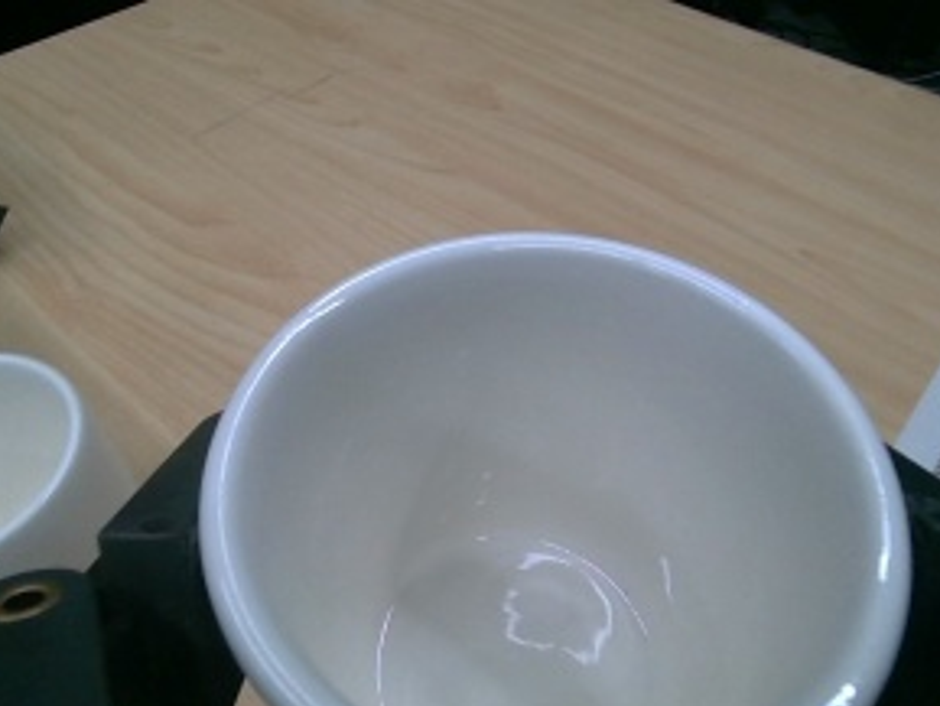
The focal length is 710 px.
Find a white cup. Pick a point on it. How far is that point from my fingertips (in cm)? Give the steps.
Where the fingertips would meet: pixel (513, 431), depth ~ 11.2 cm
White cup: pixel (551, 502), depth ~ 11.0 cm
Forward = object depth - fingertip depth = 11.0 - 11.2 = -0.2 cm
Right of the fingertips ~ 0.6 cm
Down from the fingertips ~ 1.1 cm
Distance = sqrt(forward**2 + right**2 + down**2) = sqrt((-0.2)**2 + 0.6**2 + 1.1**2) = 1.3 cm
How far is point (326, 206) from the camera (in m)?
0.328
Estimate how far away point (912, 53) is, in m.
1.718
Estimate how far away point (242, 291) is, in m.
0.292
